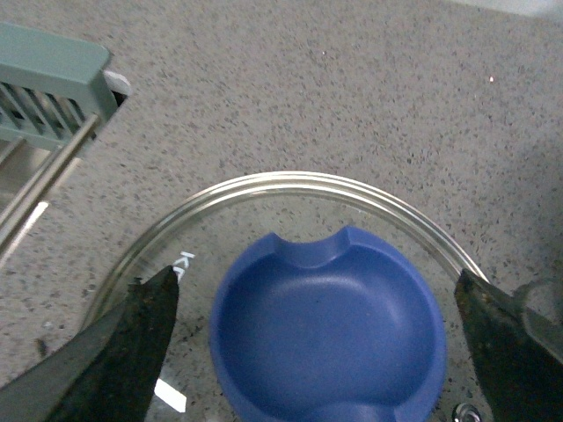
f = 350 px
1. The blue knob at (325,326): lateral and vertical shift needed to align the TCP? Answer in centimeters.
0.2 cm to the right, then 0.8 cm down
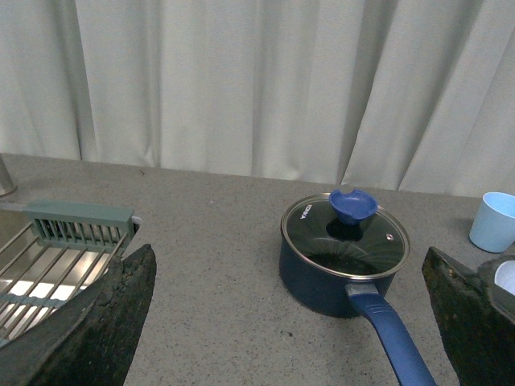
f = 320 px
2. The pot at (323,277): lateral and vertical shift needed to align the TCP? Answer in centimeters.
6.8 cm to the right, then 20.2 cm down
